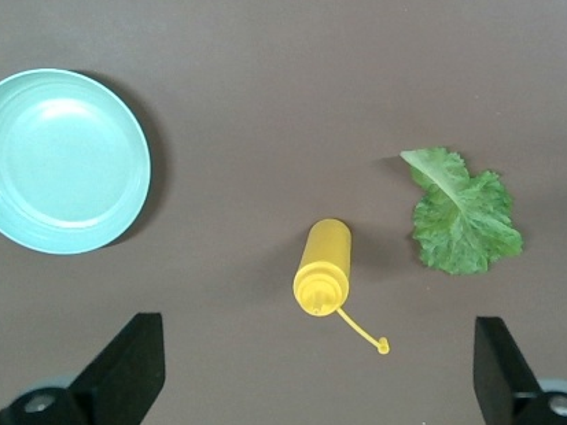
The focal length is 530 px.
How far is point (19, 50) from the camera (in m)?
0.561
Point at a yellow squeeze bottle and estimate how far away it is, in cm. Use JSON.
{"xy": [323, 272], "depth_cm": 44.7}
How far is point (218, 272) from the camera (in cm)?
59.8
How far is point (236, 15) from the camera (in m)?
0.556
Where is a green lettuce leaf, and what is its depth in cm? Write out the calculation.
Position in the image: (463, 231)
Endpoints: (455, 152), (472, 273)
Span in pixels = √((472 − 455)² + (273 − 152)²) = 122 px
True span ≈ 13.9 cm
Distance = focal length × true span ÷ span in pixels = 530 × 13.9 ÷ 122 = 60.4 cm
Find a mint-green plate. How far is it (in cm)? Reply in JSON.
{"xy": [55, 148], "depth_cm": 57.0}
